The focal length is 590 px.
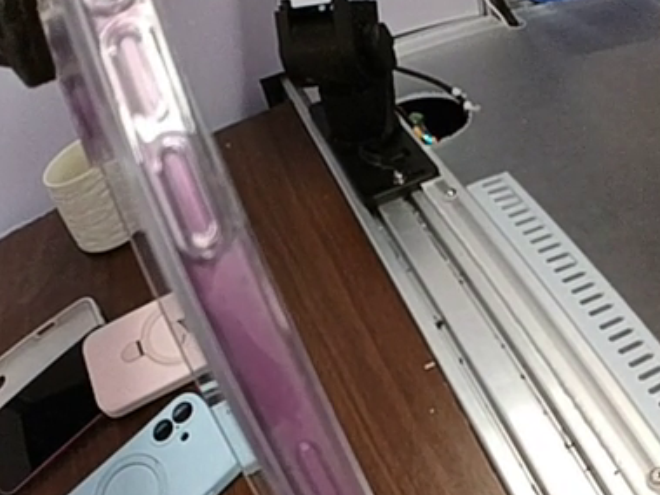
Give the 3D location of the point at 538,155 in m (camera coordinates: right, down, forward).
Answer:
(0.176, -0.081, 0.476)

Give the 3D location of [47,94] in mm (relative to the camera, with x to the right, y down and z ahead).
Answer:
(-331, -185, 627)

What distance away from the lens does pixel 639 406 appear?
29.1 centimetres

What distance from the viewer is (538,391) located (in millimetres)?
322

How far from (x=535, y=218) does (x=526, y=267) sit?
0.052 m

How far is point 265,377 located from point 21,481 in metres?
0.404

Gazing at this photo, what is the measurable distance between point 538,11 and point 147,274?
581 millimetres

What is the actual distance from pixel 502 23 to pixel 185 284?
732 mm

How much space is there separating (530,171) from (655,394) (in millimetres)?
227

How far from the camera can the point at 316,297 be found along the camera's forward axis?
1.403 ft

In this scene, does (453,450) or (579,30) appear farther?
(579,30)

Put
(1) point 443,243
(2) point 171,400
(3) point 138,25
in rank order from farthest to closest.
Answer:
1. (1) point 443,243
2. (2) point 171,400
3. (3) point 138,25

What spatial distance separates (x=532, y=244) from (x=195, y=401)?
25.8 cm

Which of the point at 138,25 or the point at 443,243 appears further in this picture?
the point at 443,243

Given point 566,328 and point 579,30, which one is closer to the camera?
point 566,328

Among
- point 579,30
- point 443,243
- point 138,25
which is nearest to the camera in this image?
point 138,25

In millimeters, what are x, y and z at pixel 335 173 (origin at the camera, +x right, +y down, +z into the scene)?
(4, -68, 537)

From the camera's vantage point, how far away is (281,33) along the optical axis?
45.7 centimetres

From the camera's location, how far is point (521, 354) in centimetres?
34.1

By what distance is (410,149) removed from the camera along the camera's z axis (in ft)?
1.691

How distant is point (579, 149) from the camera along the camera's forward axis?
0.470m

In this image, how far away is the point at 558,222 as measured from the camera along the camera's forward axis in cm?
41.4

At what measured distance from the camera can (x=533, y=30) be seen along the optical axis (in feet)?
2.169
